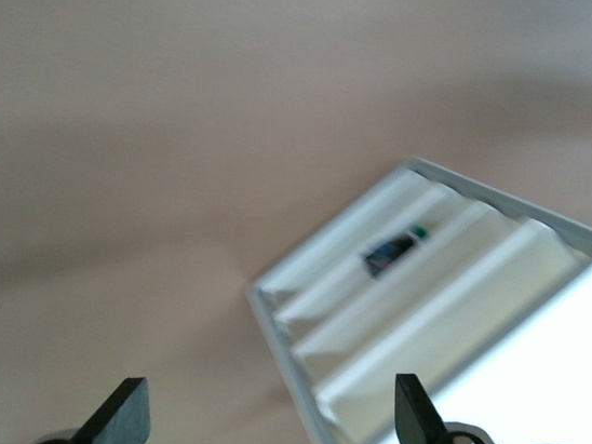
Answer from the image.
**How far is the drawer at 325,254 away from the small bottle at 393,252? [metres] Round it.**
0.11

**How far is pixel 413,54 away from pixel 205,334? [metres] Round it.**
0.45

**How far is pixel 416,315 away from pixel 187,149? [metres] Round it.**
0.30

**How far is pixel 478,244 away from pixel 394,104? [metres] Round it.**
0.21

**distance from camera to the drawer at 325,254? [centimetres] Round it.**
55

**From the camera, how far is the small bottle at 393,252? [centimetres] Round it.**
47

